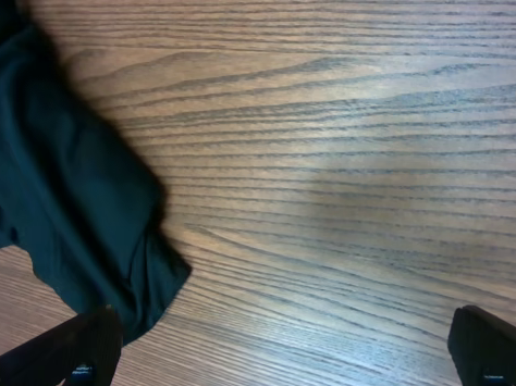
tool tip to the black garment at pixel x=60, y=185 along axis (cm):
15
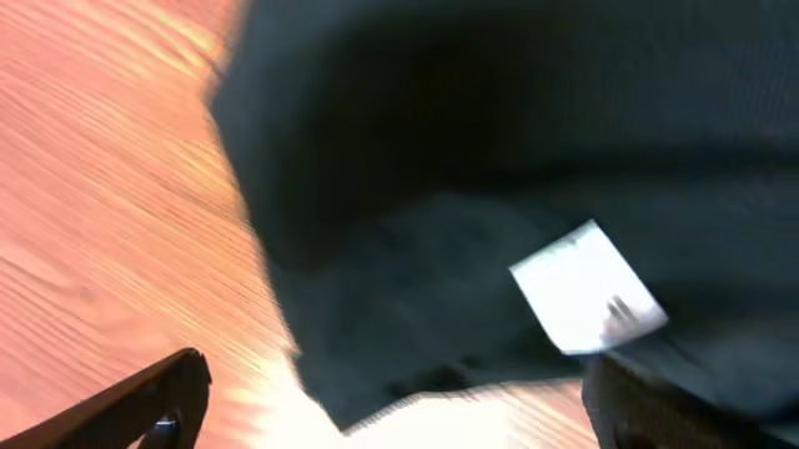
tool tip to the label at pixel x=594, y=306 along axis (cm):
6
